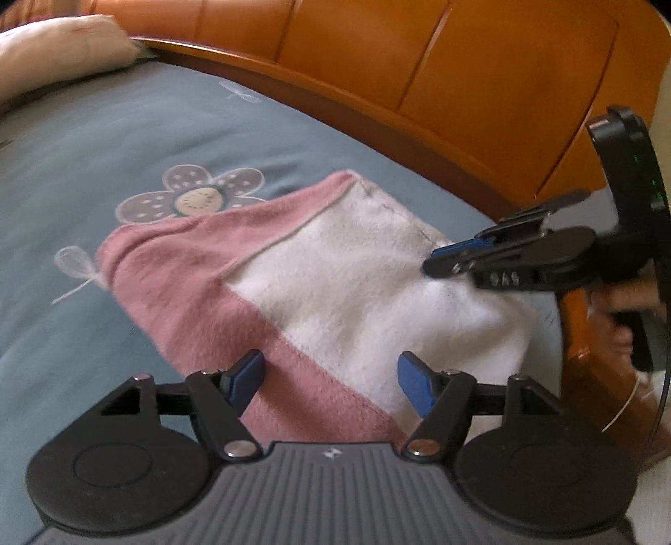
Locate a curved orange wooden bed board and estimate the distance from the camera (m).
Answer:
(419, 63), 0.380 m

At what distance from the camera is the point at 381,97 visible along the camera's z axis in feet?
1.431

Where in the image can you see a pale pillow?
(50, 46)

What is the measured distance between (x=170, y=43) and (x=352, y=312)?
813mm

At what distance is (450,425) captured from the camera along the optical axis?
0.067 meters

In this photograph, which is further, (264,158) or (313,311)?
(264,158)

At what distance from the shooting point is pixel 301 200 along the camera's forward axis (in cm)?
24.3

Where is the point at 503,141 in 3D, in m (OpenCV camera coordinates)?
(0.255, -0.209, 0.381)

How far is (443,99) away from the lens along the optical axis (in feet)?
1.291

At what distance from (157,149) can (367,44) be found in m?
0.361

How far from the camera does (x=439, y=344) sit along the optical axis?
175 mm

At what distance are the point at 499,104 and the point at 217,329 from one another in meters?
0.464

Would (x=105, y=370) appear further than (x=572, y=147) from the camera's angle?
No

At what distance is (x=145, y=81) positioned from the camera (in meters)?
0.442

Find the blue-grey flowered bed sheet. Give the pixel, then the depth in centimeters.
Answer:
(84, 168), 24.9 centimeters

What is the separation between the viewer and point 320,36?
0.419 m

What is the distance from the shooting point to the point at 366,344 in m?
0.166

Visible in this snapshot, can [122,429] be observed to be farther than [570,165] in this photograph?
No

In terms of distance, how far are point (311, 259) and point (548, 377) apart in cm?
27.6

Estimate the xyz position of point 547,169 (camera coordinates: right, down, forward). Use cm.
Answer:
(32.2, -16.8, 36.4)
